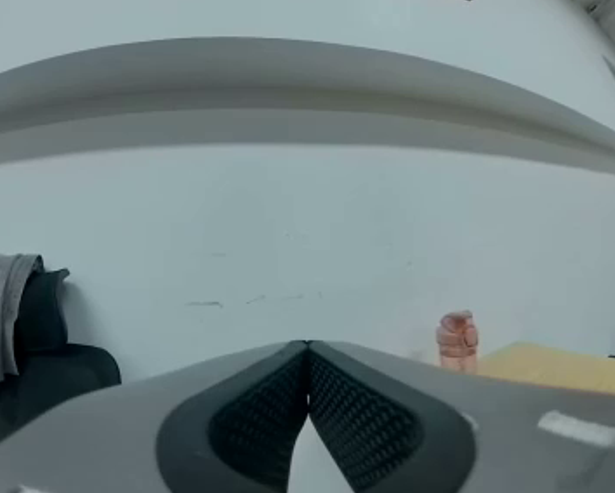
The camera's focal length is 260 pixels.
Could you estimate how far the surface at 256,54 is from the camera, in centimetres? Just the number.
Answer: 45.9
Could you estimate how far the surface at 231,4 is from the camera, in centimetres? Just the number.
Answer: 41.1
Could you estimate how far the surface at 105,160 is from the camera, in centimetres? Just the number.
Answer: 49.5
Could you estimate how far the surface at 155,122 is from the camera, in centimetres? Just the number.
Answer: 52.5
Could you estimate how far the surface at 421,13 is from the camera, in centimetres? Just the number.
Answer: 51.0
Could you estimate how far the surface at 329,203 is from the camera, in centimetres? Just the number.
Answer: 58.4
